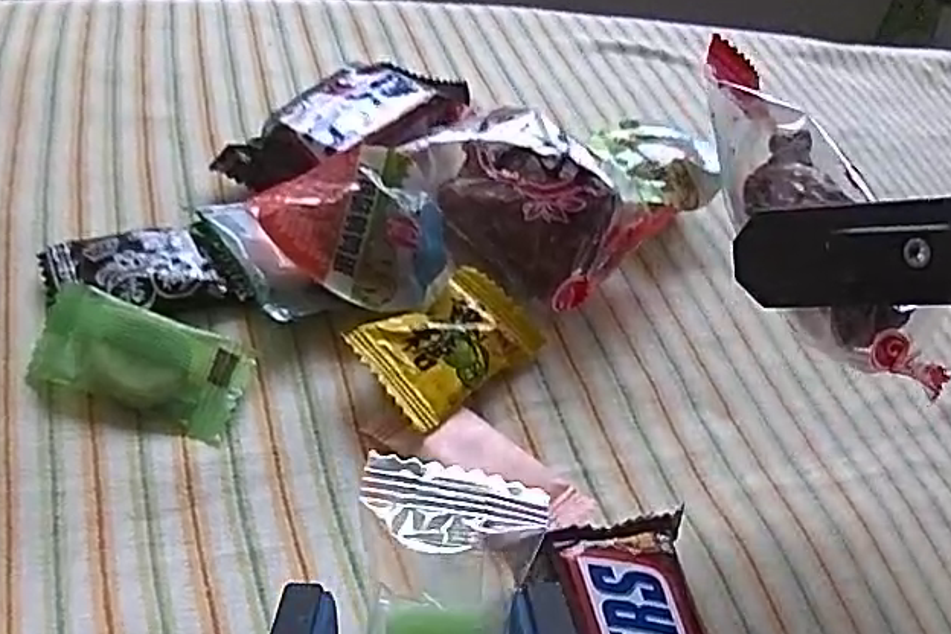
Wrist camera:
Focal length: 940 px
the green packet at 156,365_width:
2.1 centimeters
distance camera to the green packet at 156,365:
19.1 centimeters
